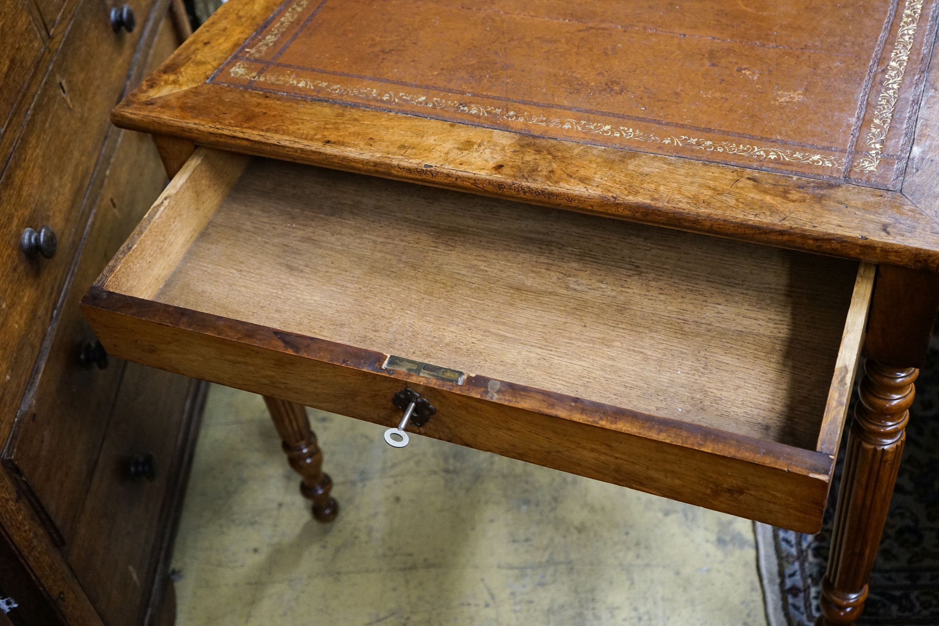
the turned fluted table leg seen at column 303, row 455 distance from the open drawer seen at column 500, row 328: 47.1 centimetres
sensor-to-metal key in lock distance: 111.0 centimetres
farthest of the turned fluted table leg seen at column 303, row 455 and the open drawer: the turned fluted table leg
